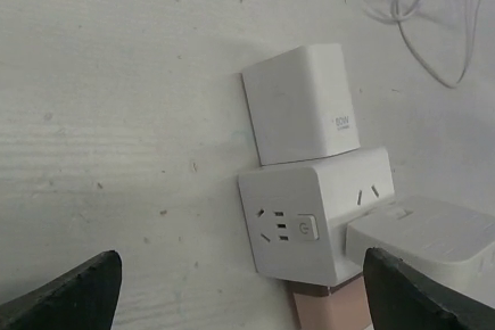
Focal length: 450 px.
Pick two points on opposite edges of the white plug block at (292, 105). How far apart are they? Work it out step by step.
True span ≈ 5.6 cm
Edge pixels: (251, 114), (349, 94)
Span in pixels = sqrt((349 - 251)^2 + (114 - 94)^2) = 100 px
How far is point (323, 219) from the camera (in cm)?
20.2
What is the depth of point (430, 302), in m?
0.097
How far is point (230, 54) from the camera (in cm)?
25.0
